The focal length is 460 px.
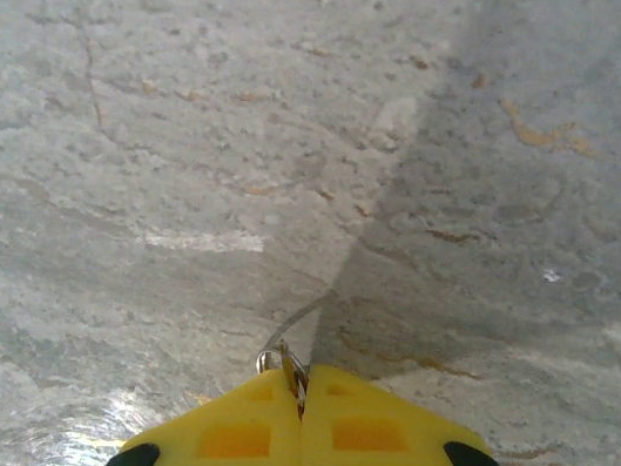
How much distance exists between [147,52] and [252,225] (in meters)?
0.04

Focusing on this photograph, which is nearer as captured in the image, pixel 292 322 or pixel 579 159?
pixel 579 159

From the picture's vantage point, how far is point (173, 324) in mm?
99

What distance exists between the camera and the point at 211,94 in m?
0.08

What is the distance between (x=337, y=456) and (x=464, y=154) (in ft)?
0.16

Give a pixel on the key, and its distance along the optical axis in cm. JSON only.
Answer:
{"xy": [295, 370], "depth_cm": 9.2}

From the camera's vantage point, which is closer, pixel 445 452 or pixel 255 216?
pixel 445 452

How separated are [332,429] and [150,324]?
49 millimetres

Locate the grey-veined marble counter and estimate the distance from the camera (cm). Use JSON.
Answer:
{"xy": [130, 102], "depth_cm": 8.1}

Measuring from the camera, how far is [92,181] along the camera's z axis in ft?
0.29

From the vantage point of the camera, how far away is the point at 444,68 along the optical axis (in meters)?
0.07

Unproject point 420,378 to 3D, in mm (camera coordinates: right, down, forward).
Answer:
(22, 29, 92)

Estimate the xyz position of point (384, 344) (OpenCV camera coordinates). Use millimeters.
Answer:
(14, 22, 91)

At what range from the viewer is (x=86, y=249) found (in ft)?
0.31

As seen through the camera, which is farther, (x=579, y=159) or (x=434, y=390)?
(x=434, y=390)

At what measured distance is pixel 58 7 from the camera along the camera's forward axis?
7.7 cm

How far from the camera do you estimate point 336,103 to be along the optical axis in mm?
75

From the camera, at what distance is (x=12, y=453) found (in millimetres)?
128

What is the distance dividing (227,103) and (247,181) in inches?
0.55
